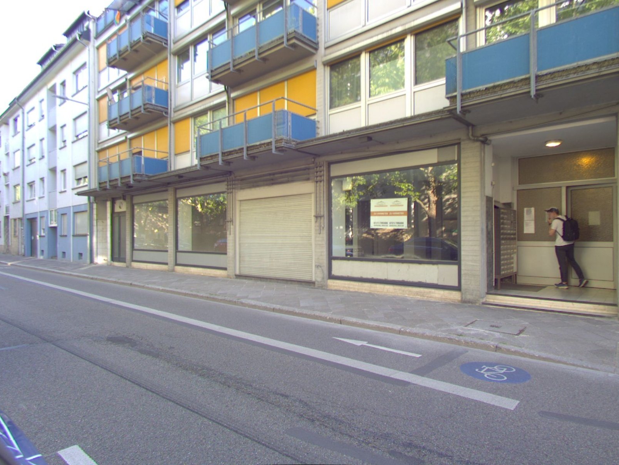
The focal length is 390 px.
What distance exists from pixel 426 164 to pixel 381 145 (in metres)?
1.26

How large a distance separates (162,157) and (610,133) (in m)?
15.0

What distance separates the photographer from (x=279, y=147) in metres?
9.64

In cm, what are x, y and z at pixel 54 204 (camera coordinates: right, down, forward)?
(-1734, -182, 2619)

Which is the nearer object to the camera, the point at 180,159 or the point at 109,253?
the point at 180,159

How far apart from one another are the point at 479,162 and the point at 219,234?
1683 cm

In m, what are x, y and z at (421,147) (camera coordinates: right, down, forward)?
(2.49, -1.82, 8.54)

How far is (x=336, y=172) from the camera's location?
10251 mm

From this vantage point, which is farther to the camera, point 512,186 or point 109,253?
point 109,253

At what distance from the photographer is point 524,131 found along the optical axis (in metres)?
7.47

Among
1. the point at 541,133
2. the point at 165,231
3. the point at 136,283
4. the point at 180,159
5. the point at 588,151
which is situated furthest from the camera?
the point at 165,231

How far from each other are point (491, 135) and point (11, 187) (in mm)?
40699

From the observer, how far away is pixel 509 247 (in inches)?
377

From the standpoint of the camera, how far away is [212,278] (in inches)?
538

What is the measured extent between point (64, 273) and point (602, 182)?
2009cm

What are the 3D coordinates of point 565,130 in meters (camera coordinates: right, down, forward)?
(4.88, -1.88, 7.36)

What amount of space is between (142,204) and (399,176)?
12.5 meters

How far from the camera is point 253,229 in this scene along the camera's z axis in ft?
41.1

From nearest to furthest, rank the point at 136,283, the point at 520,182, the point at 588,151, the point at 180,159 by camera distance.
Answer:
the point at 588,151
the point at 520,182
the point at 136,283
the point at 180,159

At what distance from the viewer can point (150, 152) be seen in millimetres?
17165

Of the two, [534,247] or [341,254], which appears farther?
[341,254]

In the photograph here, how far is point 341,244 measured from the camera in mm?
10763

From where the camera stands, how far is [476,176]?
7.77 m
